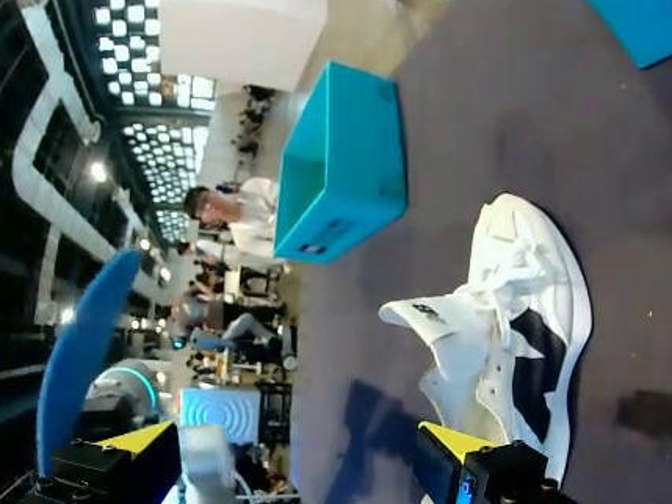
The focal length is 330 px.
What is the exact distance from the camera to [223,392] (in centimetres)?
290.4

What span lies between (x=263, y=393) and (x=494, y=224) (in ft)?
11.26

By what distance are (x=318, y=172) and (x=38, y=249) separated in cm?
601.0

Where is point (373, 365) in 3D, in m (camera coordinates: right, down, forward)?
(0.067, 0.191, 0.536)

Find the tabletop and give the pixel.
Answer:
(653,237)

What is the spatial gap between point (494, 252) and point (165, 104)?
7.44 metres

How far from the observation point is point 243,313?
3520mm

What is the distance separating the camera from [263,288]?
166.30 inches

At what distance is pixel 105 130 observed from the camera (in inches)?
221.18

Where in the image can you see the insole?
(91, 337)

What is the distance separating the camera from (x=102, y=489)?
4.7cm

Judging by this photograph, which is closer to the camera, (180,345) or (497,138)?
(497,138)

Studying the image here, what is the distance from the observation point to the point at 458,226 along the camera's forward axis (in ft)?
1.31

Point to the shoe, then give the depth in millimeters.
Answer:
(505, 316), 207 millimeters

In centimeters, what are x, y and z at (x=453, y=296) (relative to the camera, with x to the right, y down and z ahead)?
(8.7, 3.0, 23.0)

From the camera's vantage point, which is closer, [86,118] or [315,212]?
[315,212]

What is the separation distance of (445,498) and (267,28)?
5555mm

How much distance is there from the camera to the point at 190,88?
5.60 m

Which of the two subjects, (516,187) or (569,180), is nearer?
(569,180)

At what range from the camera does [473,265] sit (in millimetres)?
293
